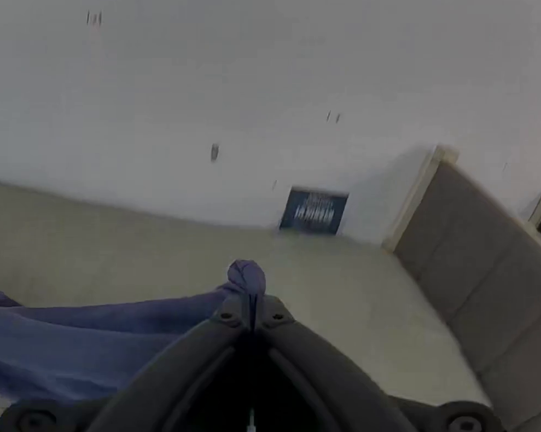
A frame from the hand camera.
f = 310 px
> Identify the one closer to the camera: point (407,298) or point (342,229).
Point (407,298).
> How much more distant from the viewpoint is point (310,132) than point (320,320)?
5.5 inches.
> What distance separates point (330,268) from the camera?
29.7 inches.
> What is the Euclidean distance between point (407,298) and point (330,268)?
8.0 inches.
